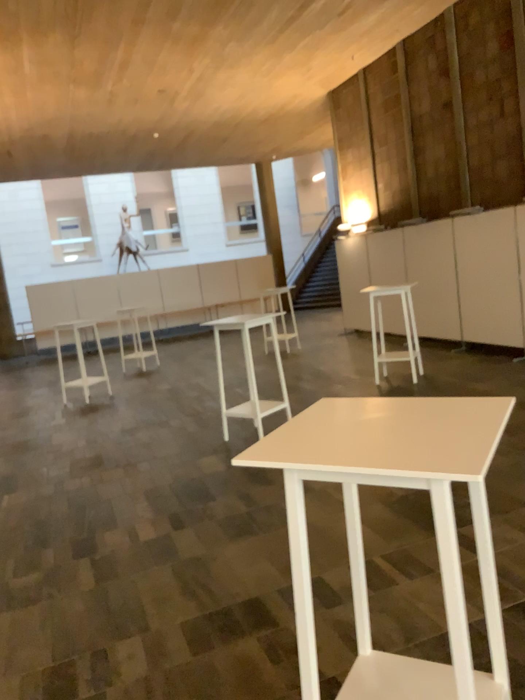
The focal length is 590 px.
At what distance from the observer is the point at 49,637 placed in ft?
9.34

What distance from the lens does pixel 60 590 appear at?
3.28 meters

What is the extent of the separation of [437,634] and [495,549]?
0.63 metres

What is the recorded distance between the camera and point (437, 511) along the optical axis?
1.33m

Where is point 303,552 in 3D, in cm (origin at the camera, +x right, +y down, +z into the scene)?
(11, 53, 150)

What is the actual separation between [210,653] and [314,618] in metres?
0.48

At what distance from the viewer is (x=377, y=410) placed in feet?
5.46

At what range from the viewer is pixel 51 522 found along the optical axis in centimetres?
425

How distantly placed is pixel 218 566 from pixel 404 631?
1142mm

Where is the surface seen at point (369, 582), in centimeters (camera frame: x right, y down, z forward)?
(53, 117, 287)

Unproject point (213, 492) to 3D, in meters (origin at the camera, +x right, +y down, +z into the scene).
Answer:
(-0.36, 1.11, 4.36)

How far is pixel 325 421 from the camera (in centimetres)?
166

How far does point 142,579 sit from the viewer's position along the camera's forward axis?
3262 mm

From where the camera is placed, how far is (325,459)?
1.37 meters

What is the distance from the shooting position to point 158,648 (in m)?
2.66

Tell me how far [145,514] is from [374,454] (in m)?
3.12
